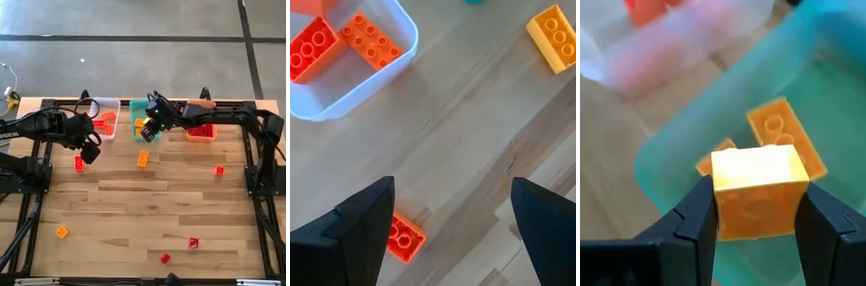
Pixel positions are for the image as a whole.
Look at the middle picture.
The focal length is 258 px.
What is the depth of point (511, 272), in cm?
28.0
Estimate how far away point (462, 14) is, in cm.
28.7
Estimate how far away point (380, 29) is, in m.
0.26
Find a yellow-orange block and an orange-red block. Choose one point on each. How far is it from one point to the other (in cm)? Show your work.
Yellow-orange block: pixel (558, 36), depth ≈ 27.6 cm
Orange-red block: pixel (406, 238), depth ≈ 25.4 cm
Offset across the image ≈ 26.4 cm
Depth offset = 27.6 - 25.4 = 2.2 cm
Total distance = √(offset across the image² + depth offset²) = √(26.4² + 2.2²) = 26.5 cm
